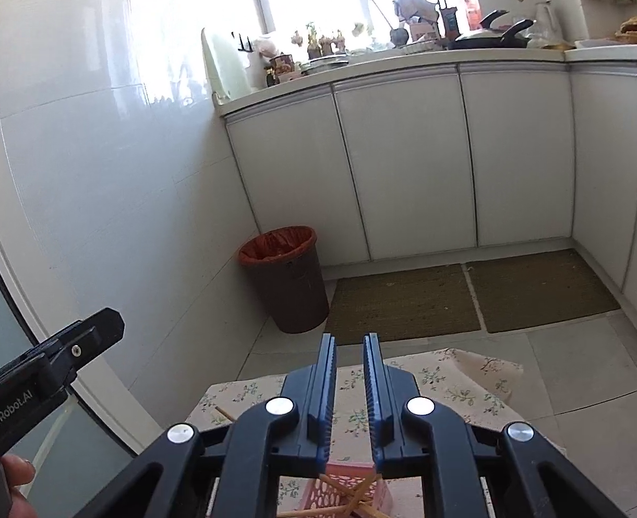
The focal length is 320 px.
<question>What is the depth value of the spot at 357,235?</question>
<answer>1165 millimetres.</answer>
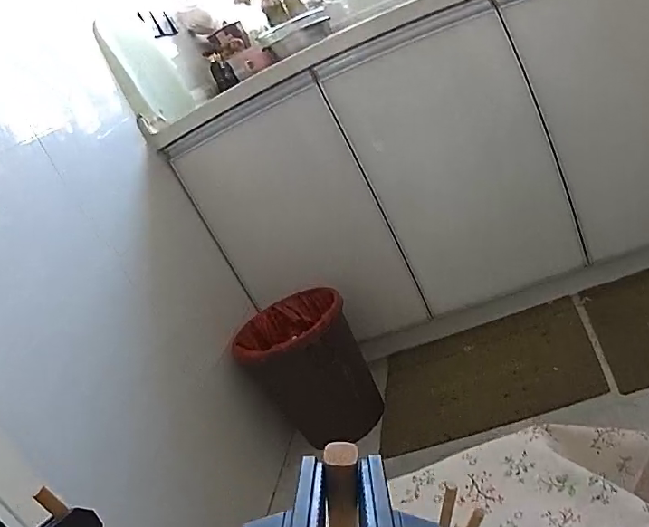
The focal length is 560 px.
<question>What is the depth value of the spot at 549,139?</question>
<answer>1102 millimetres.</answer>
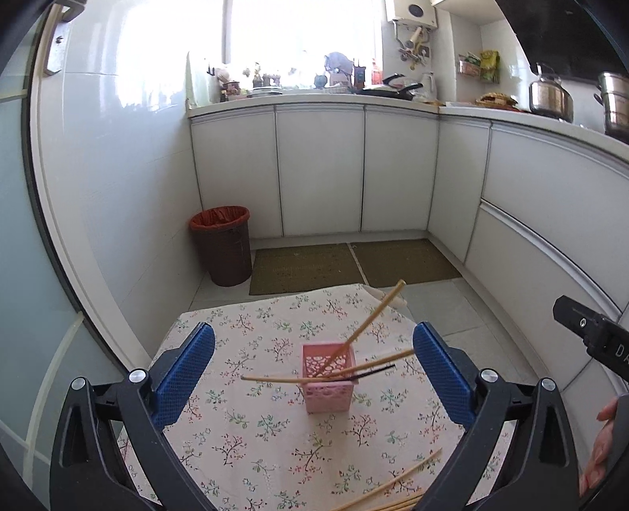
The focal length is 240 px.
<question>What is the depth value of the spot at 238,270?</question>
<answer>1037 millimetres.</answer>
